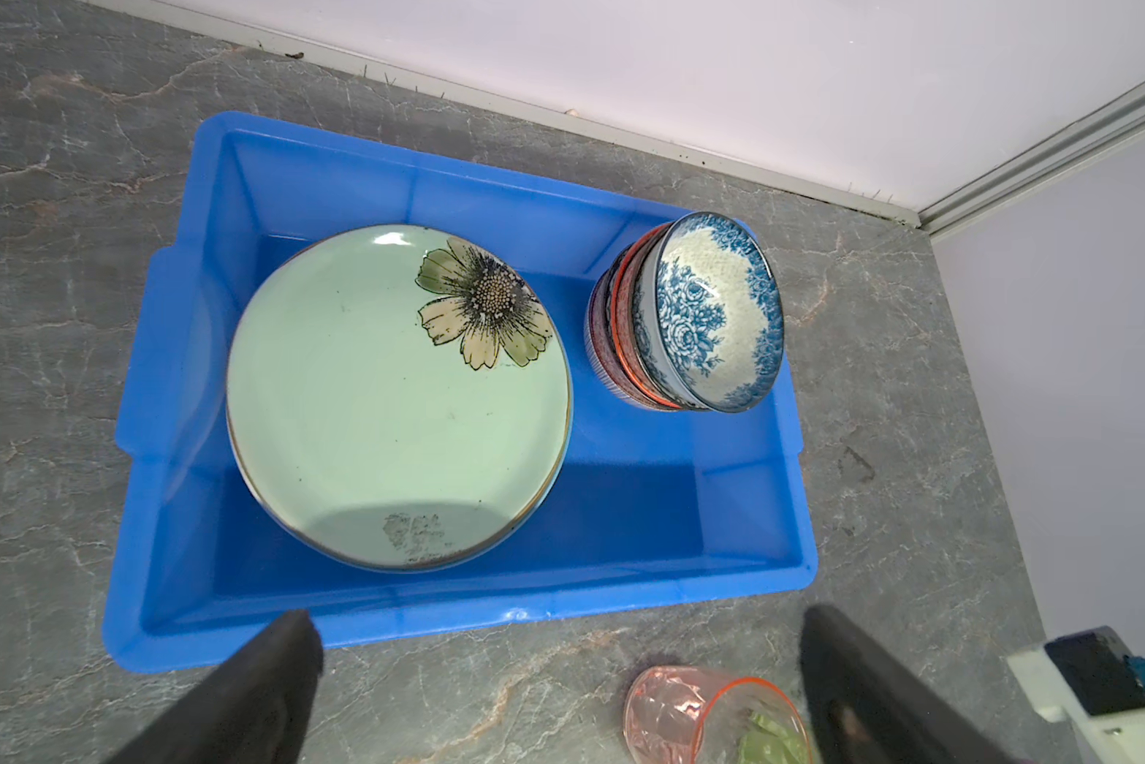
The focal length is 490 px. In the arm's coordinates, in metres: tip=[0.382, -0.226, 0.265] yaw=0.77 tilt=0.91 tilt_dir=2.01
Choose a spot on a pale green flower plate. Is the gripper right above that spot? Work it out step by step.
Pale green flower plate: pixel (401, 395)
Where the gripper would land: (418, 601)
Gap right in the image ~ -0.011 m
Gap up in the image ~ 0.108 m
Image right, in the arm's axes = (cos(yaw), sin(yaw)) = (cos(0.77), sin(0.77)) = (0.718, 0.696)
Image up, in the arm's axes = (-sin(yaw), cos(yaw)) = (-0.696, 0.718)
Move = gap right * image right + gap up * image up = -0.011 * (0.718, 0.696) + 0.108 * (-0.696, 0.718) = (-0.083, 0.070) m
New position = tip + move = (0.382, -0.226) + (-0.083, 0.070) = (0.299, -0.156) m
Distance to move = sqrt((-0.083)**2 + 0.070**2) = 0.109 m
Lined up (within 0.02 m)? 0.109 >= 0.02, so no
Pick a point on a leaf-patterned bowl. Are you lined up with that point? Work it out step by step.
Leaf-patterned bowl: pixel (708, 313)
Where the gripper would land: (418, 601)
Gap right in the image ~ 0.191 m
Gap up in the image ~ 0.173 m
Image right, in the arm's axes = (cos(yaw), sin(yaw)) = (cos(0.77), sin(0.77)) = (0.718, 0.696)
Image up, in the arm's axes = (-sin(yaw), cos(yaw)) = (-0.696, 0.718)
Move = gap right * image right + gap up * image up = 0.191 * (0.718, 0.696) + 0.173 * (-0.696, 0.718) = (0.017, 0.257) m
New position = tip + move = (0.382, -0.226) + (0.017, 0.257) = (0.399, 0.031) m
Distance to move = sqrt(0.017**2 + 0.257**2) = 0.258 m
Lined up (within 0.02 m)? 0.258 >= 0.02, so no
